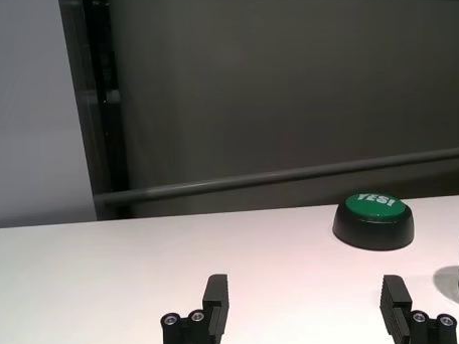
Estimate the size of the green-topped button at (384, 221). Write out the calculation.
Real size ≈ 7.8 cm
Opposite edges: (334, 221), (412, 221)
Apparent size = 412 − 334 = 78 px
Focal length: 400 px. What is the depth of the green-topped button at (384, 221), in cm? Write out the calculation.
Distance from the camera = focal length × real size / apparent size = 400 × 7.8 / 78 = 40.0 cm
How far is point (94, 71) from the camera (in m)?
0.74
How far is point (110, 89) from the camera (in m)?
0.76
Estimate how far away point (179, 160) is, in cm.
84.9
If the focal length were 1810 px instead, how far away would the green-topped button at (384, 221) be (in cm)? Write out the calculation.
Distance from the camera = focal length × real size / apparent size = 1810 × 7.8 / 78 = 181.0 cm
